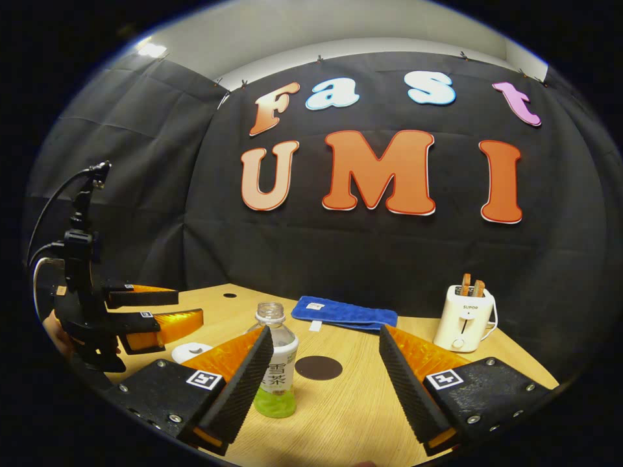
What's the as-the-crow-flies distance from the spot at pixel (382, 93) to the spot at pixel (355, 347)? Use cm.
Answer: 90.5cm.
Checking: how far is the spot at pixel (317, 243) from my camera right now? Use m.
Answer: 0.665m.
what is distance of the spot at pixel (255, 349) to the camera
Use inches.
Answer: 4.1in.
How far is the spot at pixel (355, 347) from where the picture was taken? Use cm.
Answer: 40.0cm.
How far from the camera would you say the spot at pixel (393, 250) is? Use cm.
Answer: 55.7cm.
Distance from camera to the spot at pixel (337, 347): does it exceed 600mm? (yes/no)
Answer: No.
